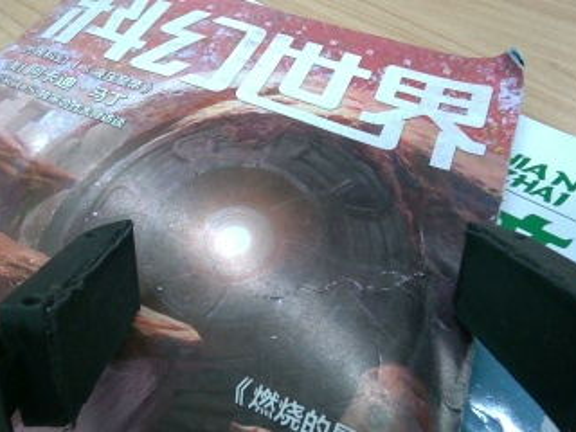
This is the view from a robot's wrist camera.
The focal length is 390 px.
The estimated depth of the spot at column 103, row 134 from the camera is 0.124 m.
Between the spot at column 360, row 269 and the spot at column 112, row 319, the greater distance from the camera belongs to the spot at column 360, row 269.
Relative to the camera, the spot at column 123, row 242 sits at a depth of 0.079 m.
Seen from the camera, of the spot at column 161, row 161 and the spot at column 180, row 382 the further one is the spot at column 161, row 161.
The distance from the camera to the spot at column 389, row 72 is 0.141 m.
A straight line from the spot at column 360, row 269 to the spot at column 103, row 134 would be 0.091 m long.
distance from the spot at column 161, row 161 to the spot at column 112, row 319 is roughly 0.059 m
